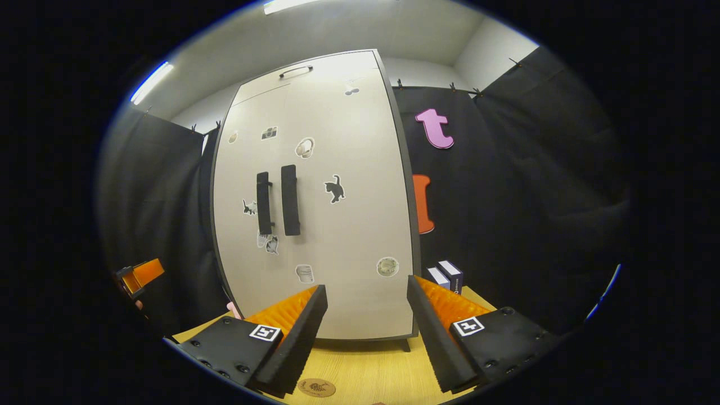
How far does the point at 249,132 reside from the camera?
15.76 inches

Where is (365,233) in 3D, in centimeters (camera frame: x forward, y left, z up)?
(36.0, -1.1, -6.0)

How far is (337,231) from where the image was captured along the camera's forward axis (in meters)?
0.362

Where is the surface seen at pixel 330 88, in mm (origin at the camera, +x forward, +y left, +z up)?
(386, 81, 364)

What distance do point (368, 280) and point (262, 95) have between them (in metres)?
0.697

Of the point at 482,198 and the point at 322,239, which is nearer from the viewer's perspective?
the point at 322,239

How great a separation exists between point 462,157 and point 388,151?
2.564 feet

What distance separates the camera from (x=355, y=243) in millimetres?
361

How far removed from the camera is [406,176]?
0.359 metres

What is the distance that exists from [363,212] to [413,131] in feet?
2.780

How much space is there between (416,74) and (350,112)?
131.6 cm

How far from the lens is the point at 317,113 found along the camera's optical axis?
1.252ft

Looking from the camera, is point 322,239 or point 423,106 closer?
point 322,239

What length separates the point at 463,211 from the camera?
2.892 feet

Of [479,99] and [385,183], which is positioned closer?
[385,183]

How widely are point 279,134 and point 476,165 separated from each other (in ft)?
3.327

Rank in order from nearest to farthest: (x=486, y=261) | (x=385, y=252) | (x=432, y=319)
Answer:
(x=432, y=319) → (x=385, y=252) → (x=486, y=261)

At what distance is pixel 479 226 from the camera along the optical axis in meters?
0.854

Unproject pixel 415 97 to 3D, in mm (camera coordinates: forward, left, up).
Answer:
(976, -379, 851)

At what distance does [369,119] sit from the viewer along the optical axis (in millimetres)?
368

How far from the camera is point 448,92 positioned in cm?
95.2

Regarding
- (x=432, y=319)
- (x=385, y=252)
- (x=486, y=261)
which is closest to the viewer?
(x=432, y=319)

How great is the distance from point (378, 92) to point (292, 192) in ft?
1.144
